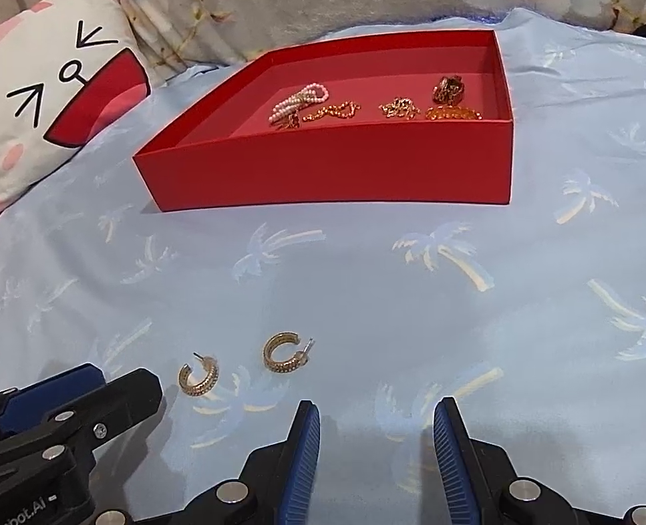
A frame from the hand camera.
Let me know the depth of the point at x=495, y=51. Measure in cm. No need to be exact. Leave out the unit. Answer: 29
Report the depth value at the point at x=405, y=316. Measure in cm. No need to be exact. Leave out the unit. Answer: 16
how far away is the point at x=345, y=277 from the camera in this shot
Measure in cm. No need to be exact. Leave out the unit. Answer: 19
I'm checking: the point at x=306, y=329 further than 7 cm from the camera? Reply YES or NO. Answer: YES
